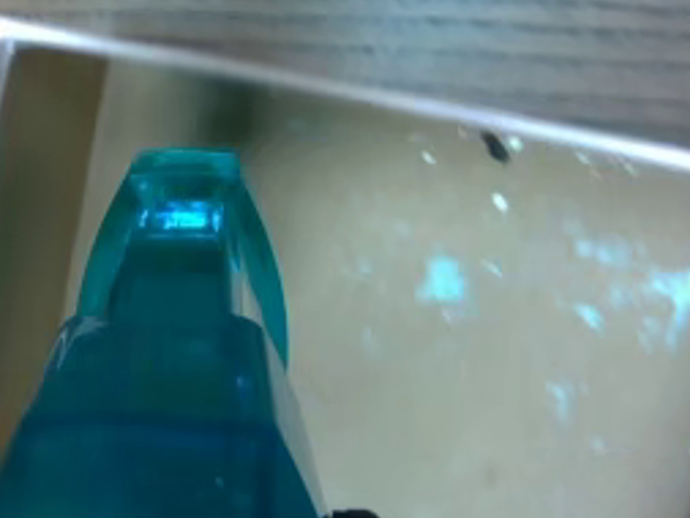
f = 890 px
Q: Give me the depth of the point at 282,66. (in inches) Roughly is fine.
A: 9 inches
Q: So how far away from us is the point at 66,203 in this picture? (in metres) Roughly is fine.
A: 0.22 metres
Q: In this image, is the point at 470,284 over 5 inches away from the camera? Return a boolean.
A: true
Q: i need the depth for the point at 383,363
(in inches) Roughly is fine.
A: 10 inches
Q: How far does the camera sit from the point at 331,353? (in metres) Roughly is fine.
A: 0.25 metres
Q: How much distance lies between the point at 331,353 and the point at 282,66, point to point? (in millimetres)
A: 80 millimetres
